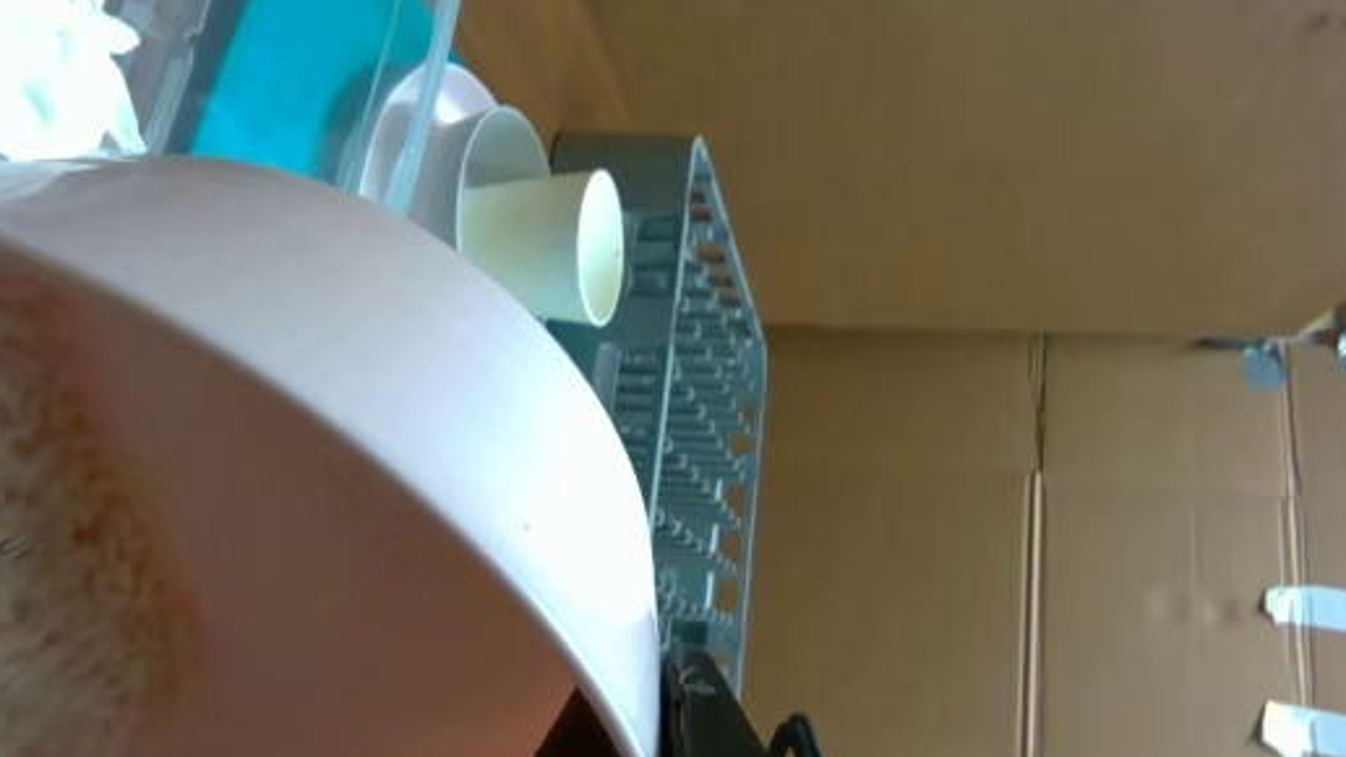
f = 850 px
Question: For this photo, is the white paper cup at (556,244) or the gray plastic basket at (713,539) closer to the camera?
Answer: the white paper cup

